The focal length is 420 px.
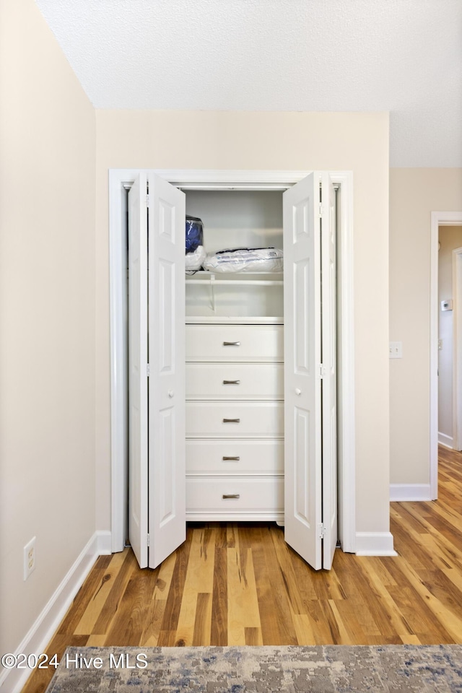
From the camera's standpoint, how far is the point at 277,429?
270cm

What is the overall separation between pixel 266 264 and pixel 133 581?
1.97 meters

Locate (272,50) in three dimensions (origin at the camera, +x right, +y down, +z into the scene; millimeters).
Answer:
(186, -1328, 1901)

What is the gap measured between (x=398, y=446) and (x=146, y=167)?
2.65 meters

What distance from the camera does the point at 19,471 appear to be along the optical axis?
1484mm

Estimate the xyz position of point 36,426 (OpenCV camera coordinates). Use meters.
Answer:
(-0.74, 0.30, 1.62)

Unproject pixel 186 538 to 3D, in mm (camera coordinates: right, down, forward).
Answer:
(-270, 1164, 2572)

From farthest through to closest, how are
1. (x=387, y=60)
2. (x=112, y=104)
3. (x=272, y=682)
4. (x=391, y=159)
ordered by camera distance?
(x=391, y=159) > (x=112, y=104) > (x=387, y=60) > (x=272, y=682)

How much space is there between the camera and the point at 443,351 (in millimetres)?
5012

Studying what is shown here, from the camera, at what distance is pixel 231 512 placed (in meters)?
2.67

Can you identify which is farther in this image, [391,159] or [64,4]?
[391,159]

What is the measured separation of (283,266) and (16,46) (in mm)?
1694

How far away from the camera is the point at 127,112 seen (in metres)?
2.39

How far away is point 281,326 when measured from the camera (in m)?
2.69

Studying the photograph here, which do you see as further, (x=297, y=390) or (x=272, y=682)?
(x=297, y=390)

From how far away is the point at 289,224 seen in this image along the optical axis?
2.42m

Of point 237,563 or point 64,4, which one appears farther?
point 237,563

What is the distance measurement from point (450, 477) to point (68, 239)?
366 centimetres

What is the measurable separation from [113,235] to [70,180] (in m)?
0.43

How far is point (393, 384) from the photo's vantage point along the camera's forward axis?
10.7ft

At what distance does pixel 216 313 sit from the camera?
3172 millimetres

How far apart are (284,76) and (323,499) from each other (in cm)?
214

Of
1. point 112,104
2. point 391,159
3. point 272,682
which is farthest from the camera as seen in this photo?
point 391,159
